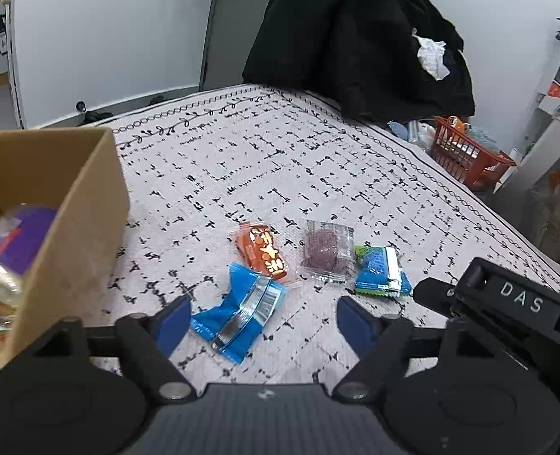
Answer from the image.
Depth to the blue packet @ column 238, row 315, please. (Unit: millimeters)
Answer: 179mm.
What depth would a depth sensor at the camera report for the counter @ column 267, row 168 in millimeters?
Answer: 321mm.
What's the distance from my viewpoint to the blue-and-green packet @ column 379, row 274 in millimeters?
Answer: 224mm.
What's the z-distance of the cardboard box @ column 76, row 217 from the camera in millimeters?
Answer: 128mm.
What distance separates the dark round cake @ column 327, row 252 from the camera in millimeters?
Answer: 230mm.
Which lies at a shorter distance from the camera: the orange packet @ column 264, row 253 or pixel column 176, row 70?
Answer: The orange packet @ column 264, row 253.
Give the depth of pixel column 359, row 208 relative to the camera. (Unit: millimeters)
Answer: 304mm.
